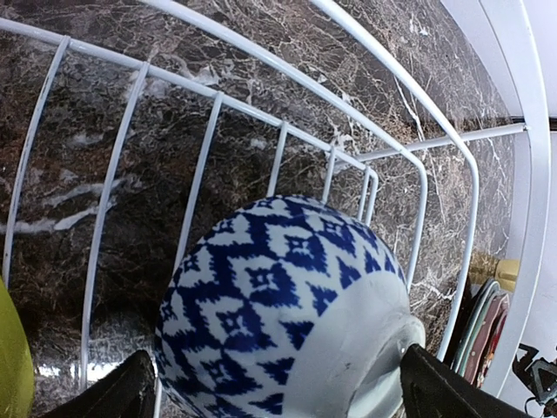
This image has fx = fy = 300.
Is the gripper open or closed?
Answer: Open, around the rim
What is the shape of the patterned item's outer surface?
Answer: Rounded and curved
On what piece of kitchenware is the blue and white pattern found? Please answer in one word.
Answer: Bowl
If I want the fingers aimed exactly at the blue-white bowl at (283, 309), how do I shift them without going forward? Reply in plain English.
Answer: The gripper is lined up with the blue-white bowl at (283, 309) once it moves 0.0 inches to the right and 1.4 inches up.
